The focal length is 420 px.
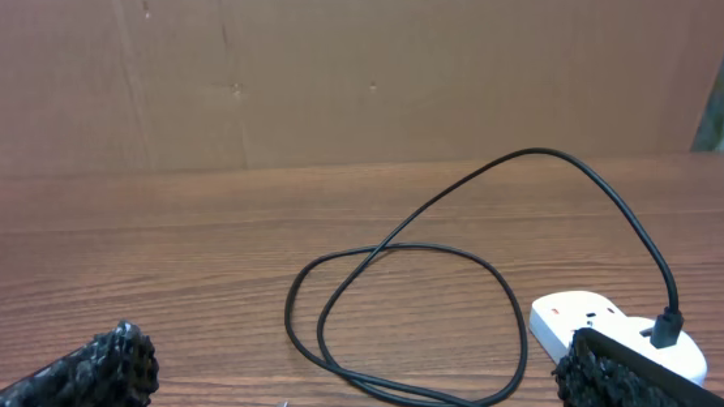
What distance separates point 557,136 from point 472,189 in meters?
0.183

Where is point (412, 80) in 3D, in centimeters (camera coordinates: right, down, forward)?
(7.1, -17.2, 58.7)

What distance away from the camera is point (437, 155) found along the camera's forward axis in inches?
25.13

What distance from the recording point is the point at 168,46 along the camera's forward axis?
56.5 centimetres

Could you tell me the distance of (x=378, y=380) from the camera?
0.971 ft

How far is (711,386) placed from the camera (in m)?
0.289

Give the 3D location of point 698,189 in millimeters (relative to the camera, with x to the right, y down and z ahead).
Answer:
(431, -18, 534)

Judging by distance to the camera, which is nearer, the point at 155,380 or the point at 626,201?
the point at 155,380

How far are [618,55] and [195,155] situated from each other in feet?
2.046

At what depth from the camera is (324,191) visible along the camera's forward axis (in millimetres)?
569

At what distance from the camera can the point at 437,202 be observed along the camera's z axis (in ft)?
1.738

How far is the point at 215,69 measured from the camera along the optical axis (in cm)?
58.0

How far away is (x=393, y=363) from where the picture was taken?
0.319m

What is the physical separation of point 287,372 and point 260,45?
0.430 meters

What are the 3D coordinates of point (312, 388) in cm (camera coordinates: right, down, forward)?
(-3.5, 13.1, 30.3)

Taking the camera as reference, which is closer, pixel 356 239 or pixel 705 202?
pixel 356 239

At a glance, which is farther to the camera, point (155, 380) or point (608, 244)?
point (608, 244)

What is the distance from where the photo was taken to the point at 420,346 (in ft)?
1.088

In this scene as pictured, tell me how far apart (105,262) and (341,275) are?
252 millimetres

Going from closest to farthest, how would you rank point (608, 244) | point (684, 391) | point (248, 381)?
point (684, 391) < point (248, 381) < point (608, 244)

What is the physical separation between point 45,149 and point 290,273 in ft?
1.586

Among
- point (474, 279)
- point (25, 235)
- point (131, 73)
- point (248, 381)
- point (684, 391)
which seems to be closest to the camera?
point (684, 391)

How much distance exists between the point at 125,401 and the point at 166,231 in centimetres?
44.8
